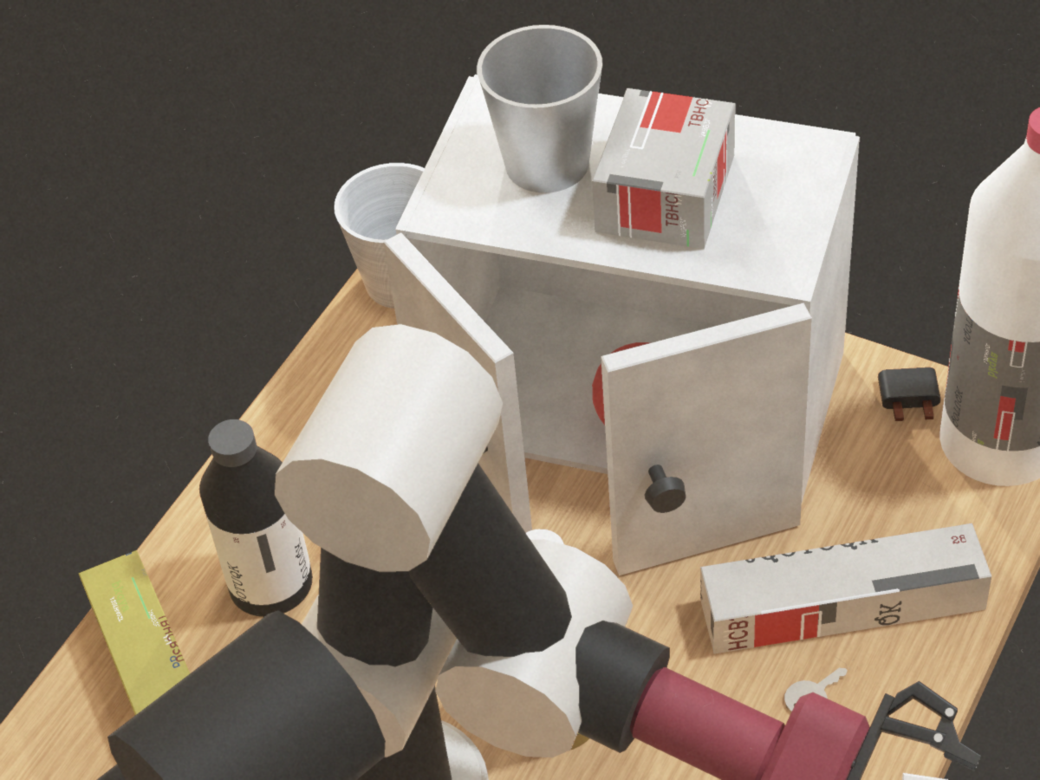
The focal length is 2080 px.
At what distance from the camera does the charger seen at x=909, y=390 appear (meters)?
Around 1.55 m
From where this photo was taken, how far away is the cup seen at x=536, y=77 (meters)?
Around 1.41 m
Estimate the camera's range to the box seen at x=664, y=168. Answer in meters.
Around 1.35 m
